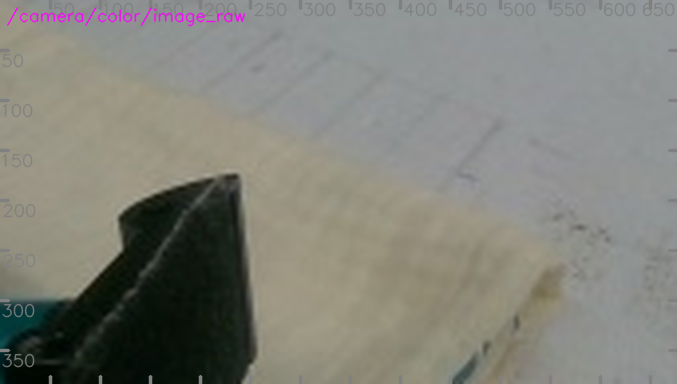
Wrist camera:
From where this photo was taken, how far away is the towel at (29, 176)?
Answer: About 22.8 centimeters
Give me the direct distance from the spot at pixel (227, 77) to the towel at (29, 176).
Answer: About 6.0 centimeters
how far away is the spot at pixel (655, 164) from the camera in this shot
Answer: About 21.7 centimeters
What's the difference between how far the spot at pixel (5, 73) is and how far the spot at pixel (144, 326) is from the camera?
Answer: About 17.4 centimeters
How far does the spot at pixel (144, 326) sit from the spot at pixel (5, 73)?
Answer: About 19.4 centimeters
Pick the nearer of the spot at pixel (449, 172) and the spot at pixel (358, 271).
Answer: The spot at pixel (358, 271)
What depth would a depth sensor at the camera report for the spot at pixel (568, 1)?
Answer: About 27.4 centimeters
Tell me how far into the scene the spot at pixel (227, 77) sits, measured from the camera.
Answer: About 25.7 centimeters
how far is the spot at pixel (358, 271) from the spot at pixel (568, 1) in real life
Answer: About 13.5 centimeters
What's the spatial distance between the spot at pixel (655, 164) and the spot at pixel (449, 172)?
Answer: About 5.4 centimeters
